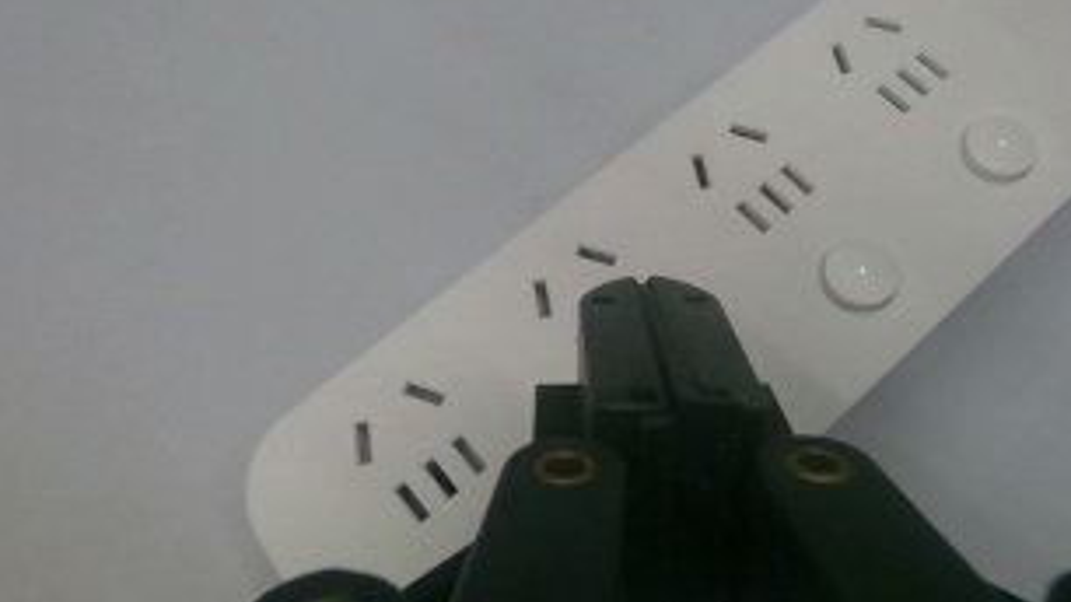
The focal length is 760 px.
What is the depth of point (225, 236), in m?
0.186
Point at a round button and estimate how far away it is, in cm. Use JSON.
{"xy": [862, 271], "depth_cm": 14.3}
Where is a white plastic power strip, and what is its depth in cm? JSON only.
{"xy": [845, 180], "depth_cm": 15.2}
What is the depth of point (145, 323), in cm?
17.9
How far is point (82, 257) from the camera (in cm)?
18.5
